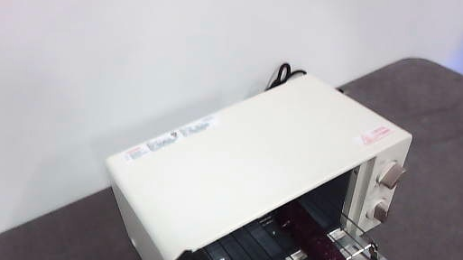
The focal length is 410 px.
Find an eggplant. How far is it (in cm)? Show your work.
Position in the image: (291, 217)
Edge pixels: (312, 258), (331, 241)
Size in pixels = sqrt((331 - 312)^2 + (258 - 241)^2) = 25 px
Physical size: about 3.3 cm
Distance = focal length * physical size / size in pixels = 410 * 3.3 / 25 = 54.1 cm
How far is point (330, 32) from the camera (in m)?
0.871
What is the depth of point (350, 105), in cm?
59.3
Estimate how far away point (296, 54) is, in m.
0.863
